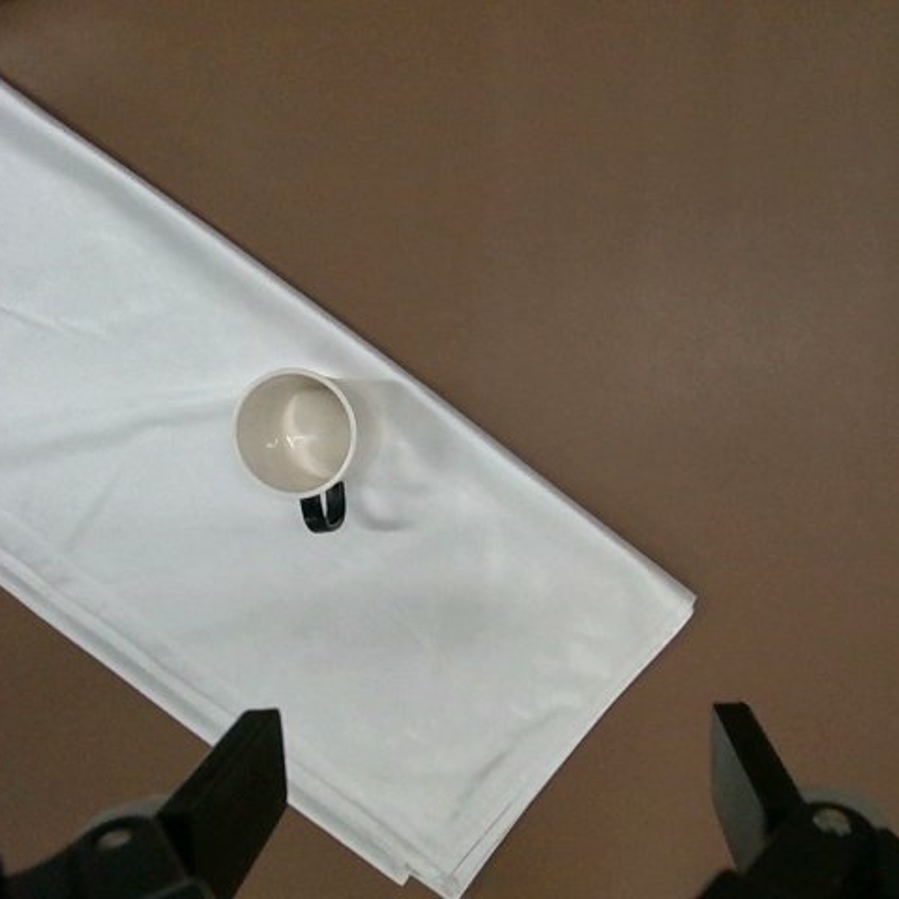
Q1. If something struck the large folded white cloth at pixel (132, 542) on its right as seen in the photo, would the large folded white cloth at pixel (132, 542) move toward the middle or the edge of the frame?
A. the edge
B. the middle
A1. A

Q2. Is the white mug at pixel (296, 431) closer to the image's left edge than to its right edge?
A. yes
B. no
A2. A

